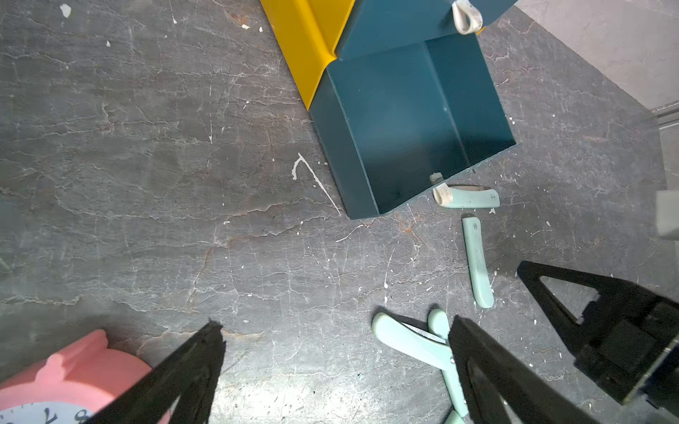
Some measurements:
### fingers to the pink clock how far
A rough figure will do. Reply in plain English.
Something like 15 cm.

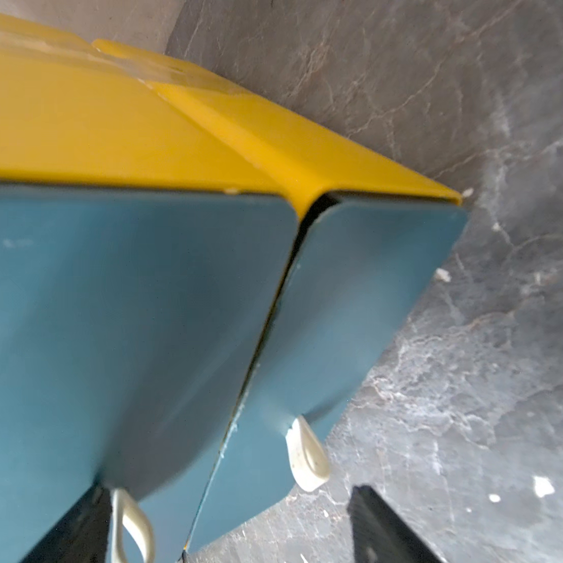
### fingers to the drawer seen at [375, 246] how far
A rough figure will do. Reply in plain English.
Something like 8 cm.

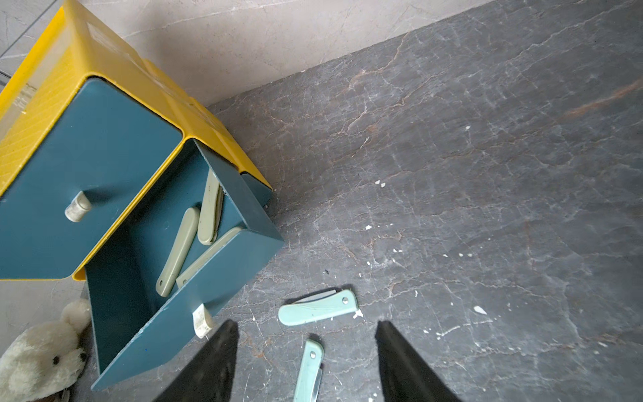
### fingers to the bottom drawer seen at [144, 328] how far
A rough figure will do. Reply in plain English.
Something like 15 cm.

